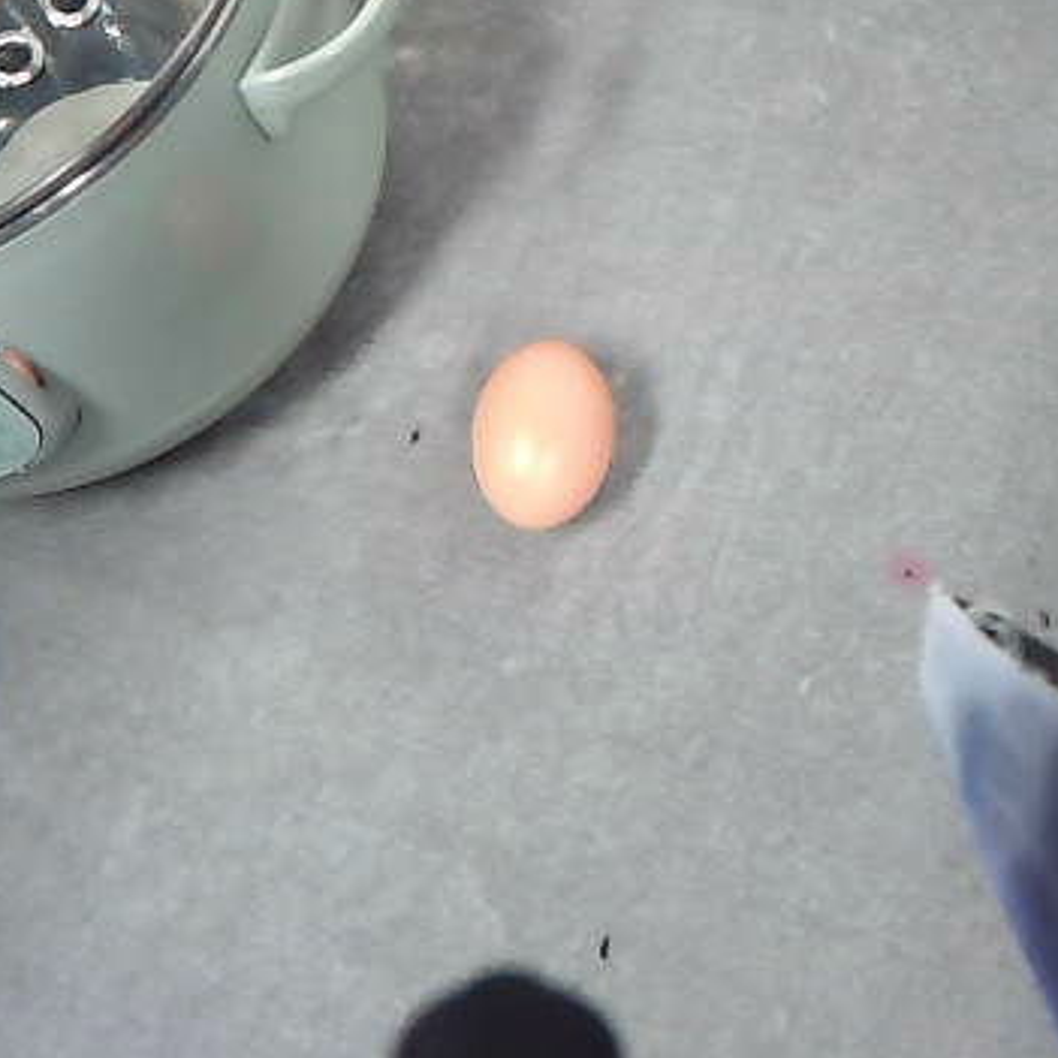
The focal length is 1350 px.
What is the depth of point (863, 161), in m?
0.452
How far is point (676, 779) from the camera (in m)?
0.372
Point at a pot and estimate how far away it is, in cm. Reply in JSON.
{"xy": [107, 293], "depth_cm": 36.9}
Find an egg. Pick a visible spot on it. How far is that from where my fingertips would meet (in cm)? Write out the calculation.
Where the fingertips would meet: pixel (490, 626), depth ≈ 13.4 cm
Egg: pixel (541, 435), depth ≈ 39.1 cm
Ahead = object depth - fingertip depth = 39.1 - 13.4 = 25.7 cm
Right of the fingertips ≈ 1.4 cm
Down from the fingertips ≈ -0.5 cm
Straight-line distance = √(ahead² + right² + down²) = √(25.7² + 1.4² + (-0.5)²) = 25.7 cm
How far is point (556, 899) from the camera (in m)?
0.363
